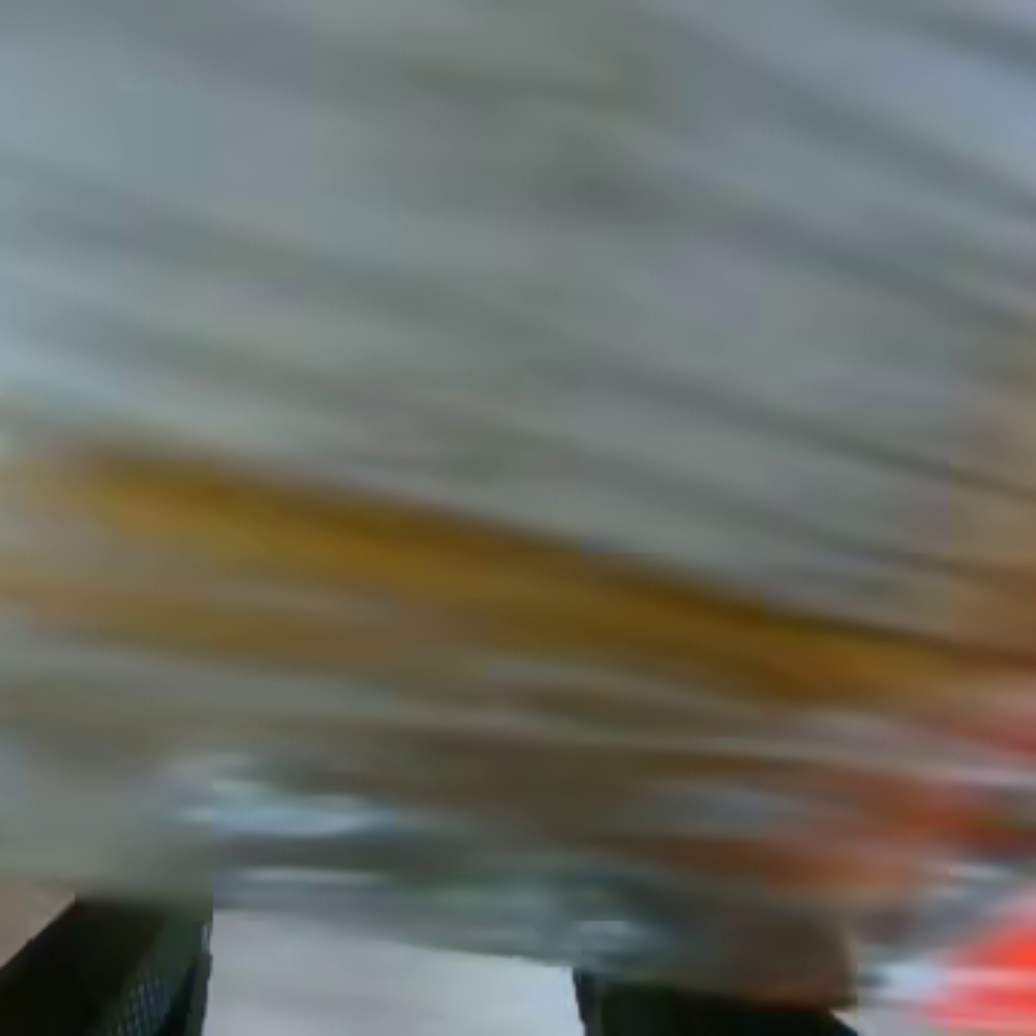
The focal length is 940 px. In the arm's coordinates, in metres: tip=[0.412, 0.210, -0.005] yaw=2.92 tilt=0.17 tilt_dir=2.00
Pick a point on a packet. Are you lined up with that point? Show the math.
Packet: at (427, 579)
Spot straight below the gripper: (385, 849)
Error right in the image ≈ 0.004 m
Error up in the image ≈ 0.033 m
Image right, in the arm's axes = (cos(yaw), sin(yaw)) = (cos(2.92), sin(2.92)) = (-0.976, 0.220)
Image up, in the arm's axes = (-sin(yaw), cos(yaw)) = (-0.220, -0.976)
Move = error right × image right + error up × image up = 0.004 × (-0.976, 0.220) + 0.033 × (-0.220, -0.976) = (-0.011, -0.031) m
Goal = tip + move = (0.412, 0.210) + (-0.011, -0.031) = (0.401, 0.179) m
Length of the move = √((-0.011)² + (-0.031)²) = 0.033 m
Lined up (within 0.02 m)? 0.033 ≥ 0.02, so no
